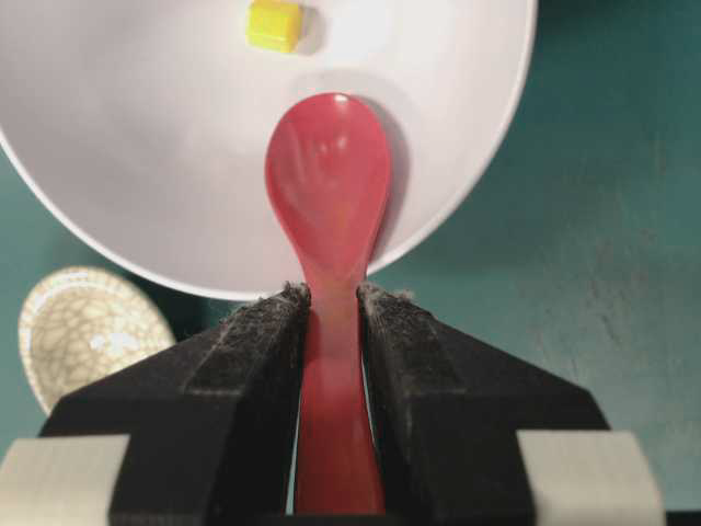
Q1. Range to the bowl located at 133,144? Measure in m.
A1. 0.218

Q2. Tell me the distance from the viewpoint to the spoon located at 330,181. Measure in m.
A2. 0.207

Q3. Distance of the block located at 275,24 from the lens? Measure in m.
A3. 0.214

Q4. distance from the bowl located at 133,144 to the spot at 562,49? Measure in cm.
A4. 13.8

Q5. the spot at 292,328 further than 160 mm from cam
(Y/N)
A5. N

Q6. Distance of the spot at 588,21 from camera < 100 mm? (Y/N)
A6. N

